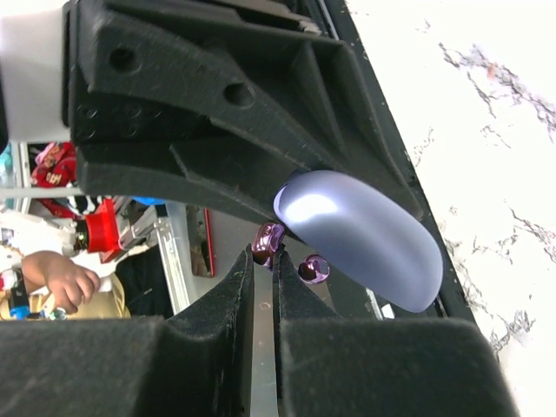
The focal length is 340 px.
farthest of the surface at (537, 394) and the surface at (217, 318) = the surface at (537, 394)
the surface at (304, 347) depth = 3 cm
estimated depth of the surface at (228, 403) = 6 cm
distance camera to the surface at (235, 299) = 9 cm
